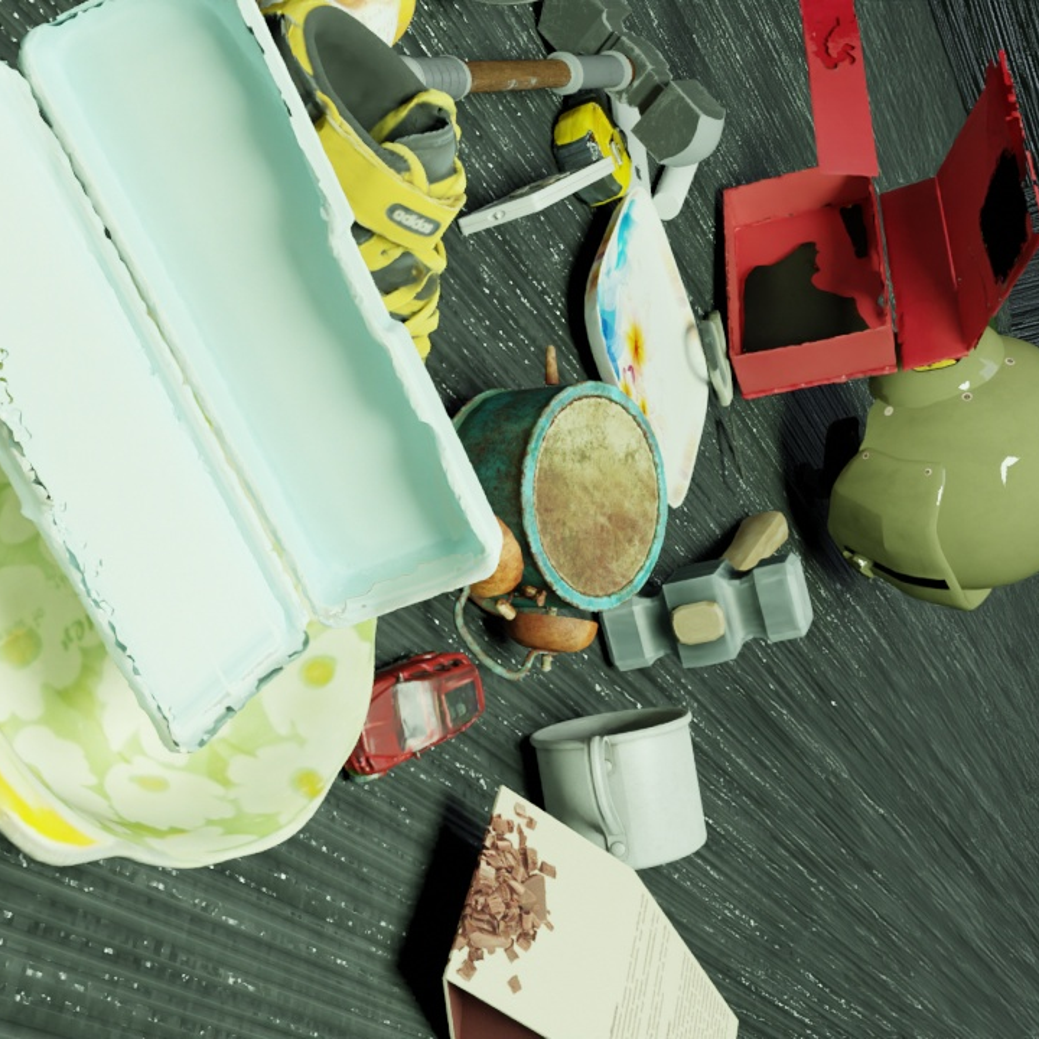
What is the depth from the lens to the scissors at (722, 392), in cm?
104.7
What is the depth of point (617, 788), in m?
0.63
